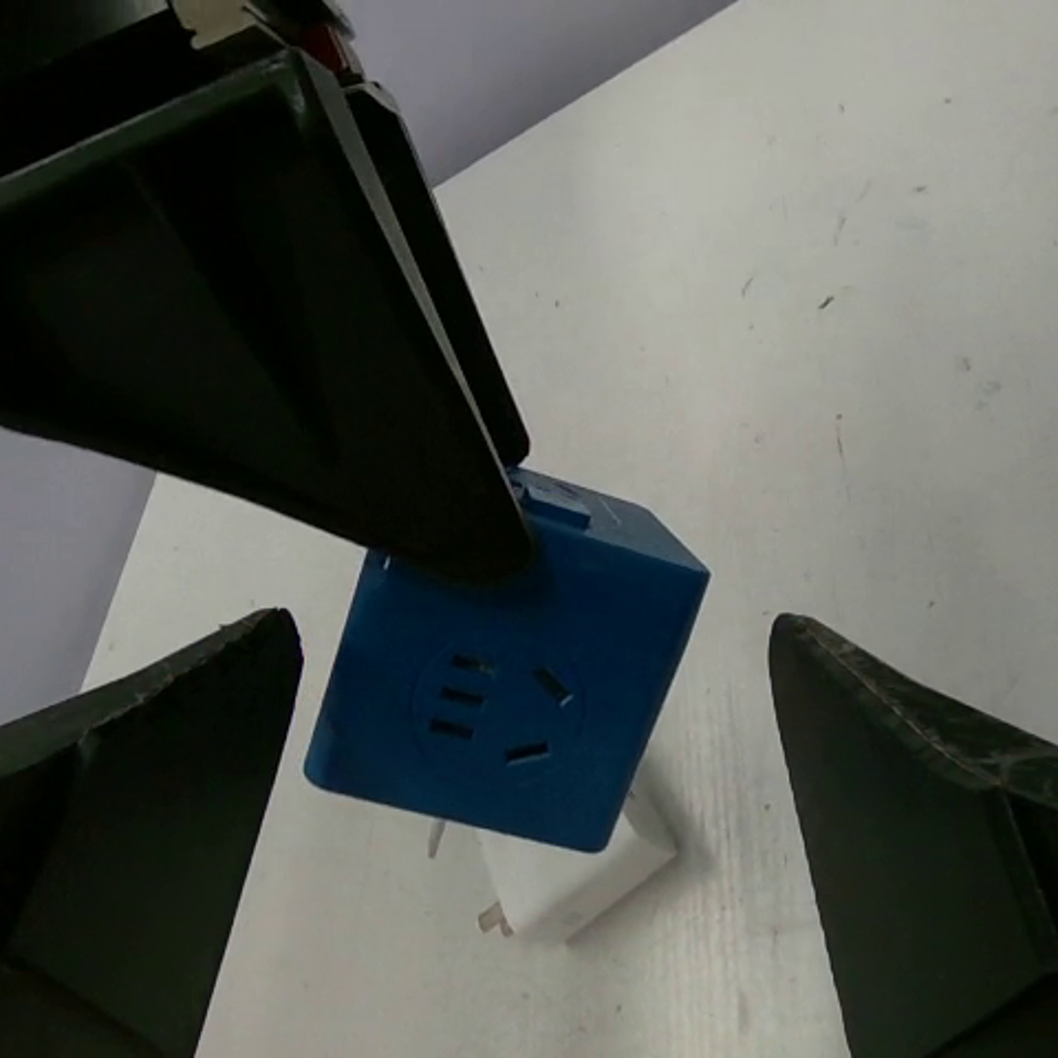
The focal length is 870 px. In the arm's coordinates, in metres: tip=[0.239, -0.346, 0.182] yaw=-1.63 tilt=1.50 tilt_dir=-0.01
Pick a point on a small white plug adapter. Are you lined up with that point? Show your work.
Small white plug adapter: pixel (583, 882)
Spot straight below the gripper: (529, 634)
Error right in the picture ≈ -0.085 m (measured parallel to the ground, though from here the point appears right of the landing spot)
Error up in the picture ≈ -0.004 m
Picture right, in the arm's axes = (cos(yaw), sin(yaw)) = (cos(-1.63), sin(-1.63)) = (-0.059, -0.998)
Picture up, in the arm's axes = (-sin(yaw), cos(yaw)) = (0.998, -0.059)
Move = error right × picture right + error up × picture up = -0.085 × (-0.059, -0.998) + (-0.004) × (0.998, -0.059) = (0.001, 0.085) m
New position = tip + move = (0.239, -0.346) + (0.001, 0.085) = (0.240, -0.261) m
Length of the move = √(0.001² + 0.085²) = 0.085 m
Lined up (within 0.02 m)? 0.085 ≥ 0.02, so no
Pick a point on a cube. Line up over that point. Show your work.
Cube: pixel (512, 695)
Spot straight below the gripper: (529, 634)
Error right in the picture ≈ -0.007 m
Error up in the picture ≈ -0.008 m
Picture right, in the arm's axes = (cos(yaw), sin(yaw)) = (cos(-1.63), sin(-1.63)) = (-0.059, -0.998)
Picture up, in the arm's axes = (-sin(yaw), cos(yaw)) = (0.998, -0.059)
Move = error right × picture right + error up × picture up = -0.007 × (-0.059, -0.998) + (-0.008) × (0.998, -0.059) = (-0.008, 0.007) m
New position = tip + move = (0.239, -0.346) + (-0.008, 0.007) = (0.231, -0.339) m
Length of the move = √((-0.008)² + 0.007²) = 0.011 m
Lined up to begin with (within 0.02 m)? 0.011 < 0.02, so yes
